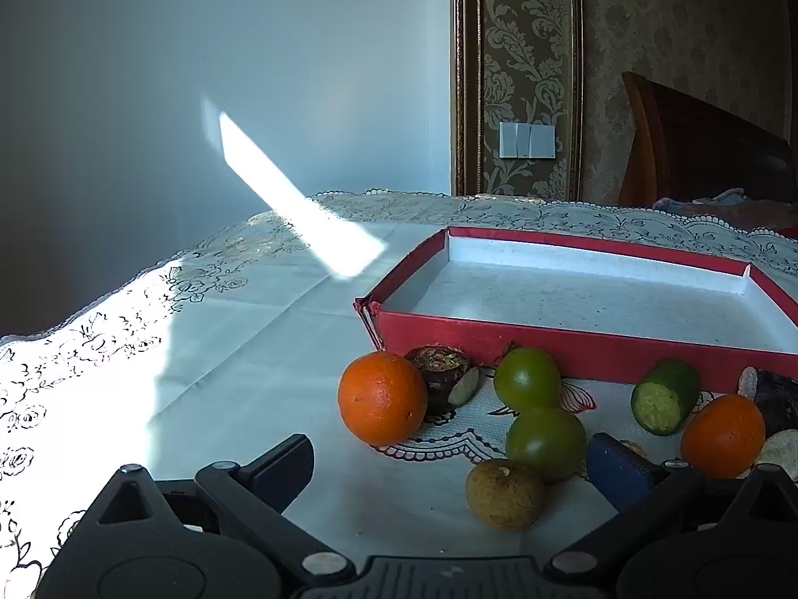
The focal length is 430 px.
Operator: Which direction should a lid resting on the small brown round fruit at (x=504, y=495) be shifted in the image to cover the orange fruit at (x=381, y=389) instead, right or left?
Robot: Left
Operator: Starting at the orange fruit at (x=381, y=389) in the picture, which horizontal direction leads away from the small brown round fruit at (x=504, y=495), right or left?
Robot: Left
